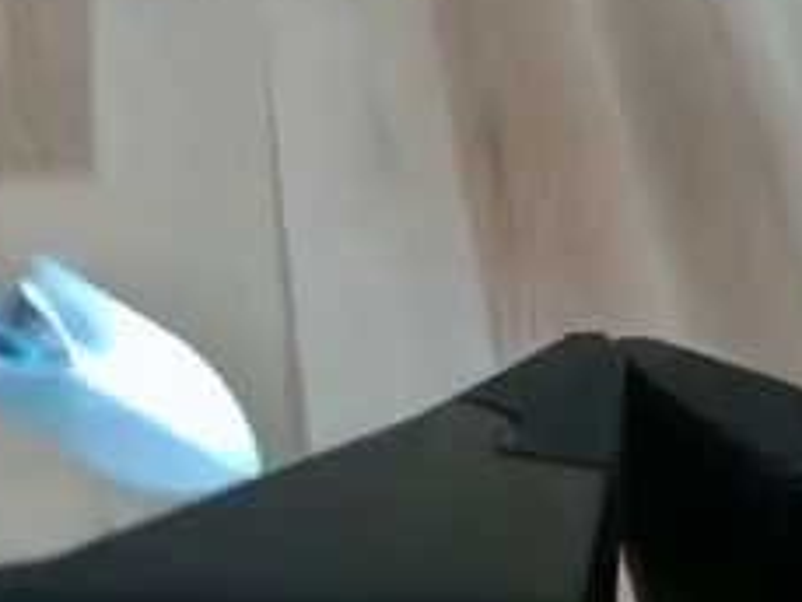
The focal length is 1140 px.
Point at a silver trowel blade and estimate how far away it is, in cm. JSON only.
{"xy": [92, 376], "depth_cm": 24.4}
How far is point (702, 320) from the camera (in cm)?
26.9
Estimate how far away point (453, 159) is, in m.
0.282
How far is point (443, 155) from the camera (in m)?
0.282
